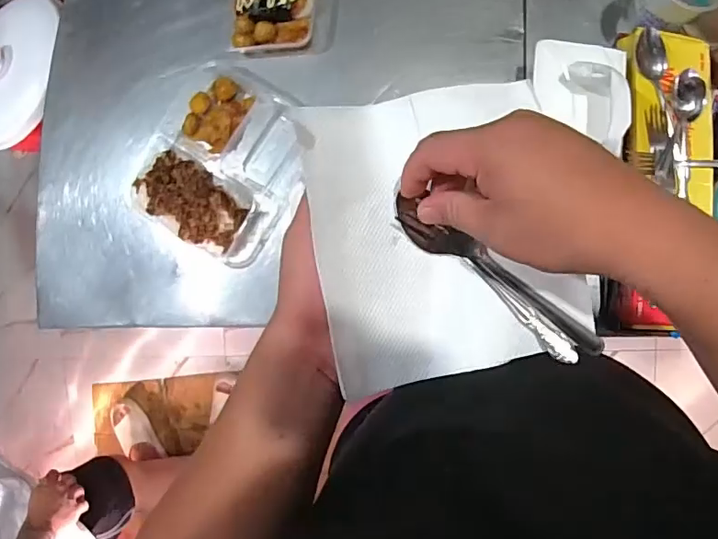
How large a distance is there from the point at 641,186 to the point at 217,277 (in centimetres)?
52.9

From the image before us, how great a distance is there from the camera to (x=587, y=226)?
27.8cm

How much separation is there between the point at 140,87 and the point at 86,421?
3.656ft

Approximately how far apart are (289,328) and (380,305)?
0.063 m

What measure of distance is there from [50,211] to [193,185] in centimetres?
23.5

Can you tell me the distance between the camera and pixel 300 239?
0.372 meters

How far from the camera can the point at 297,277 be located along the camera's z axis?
1.225 feet

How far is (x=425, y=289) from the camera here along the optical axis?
1.294ft

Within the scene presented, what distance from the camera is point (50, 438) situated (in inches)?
55.73

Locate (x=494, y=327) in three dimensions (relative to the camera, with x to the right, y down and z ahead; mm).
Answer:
(92, 39, 376)

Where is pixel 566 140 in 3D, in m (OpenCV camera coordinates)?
(0.111, -0.075, 0.296)

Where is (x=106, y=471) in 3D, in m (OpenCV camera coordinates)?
(-0.511, 0.351, 0.970)

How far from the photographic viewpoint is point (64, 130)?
67.2 centimetres

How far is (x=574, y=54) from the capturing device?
0.539 m

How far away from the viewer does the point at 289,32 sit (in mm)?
631

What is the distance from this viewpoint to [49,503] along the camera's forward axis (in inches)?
27.72

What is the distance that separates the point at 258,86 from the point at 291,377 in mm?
414
